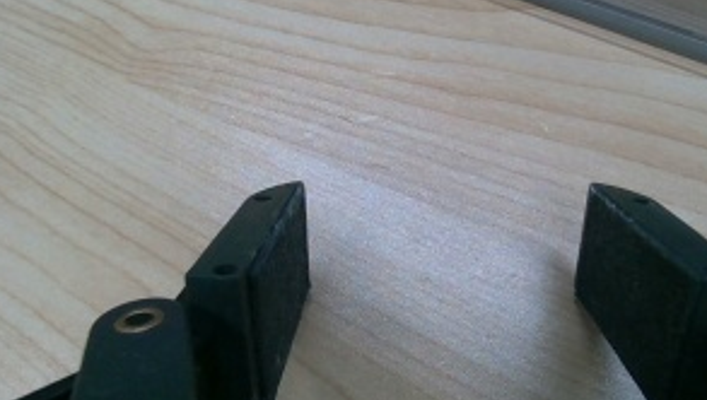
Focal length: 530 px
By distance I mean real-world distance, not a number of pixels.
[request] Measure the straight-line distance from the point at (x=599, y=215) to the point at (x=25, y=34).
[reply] 15 centimeters.
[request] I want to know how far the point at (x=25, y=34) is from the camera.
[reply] 15 centimeters.
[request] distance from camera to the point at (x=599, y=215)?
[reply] 8 centimeters.
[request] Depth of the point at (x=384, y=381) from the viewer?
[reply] 10 centimeters.
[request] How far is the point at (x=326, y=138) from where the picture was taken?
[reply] 13 centimeters.
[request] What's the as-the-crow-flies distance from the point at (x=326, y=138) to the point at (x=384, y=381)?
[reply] 6 centimeters.
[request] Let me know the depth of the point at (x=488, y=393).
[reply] 9 centimeters.
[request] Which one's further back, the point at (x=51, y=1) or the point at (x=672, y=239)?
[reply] The point at (x=51, y=1).
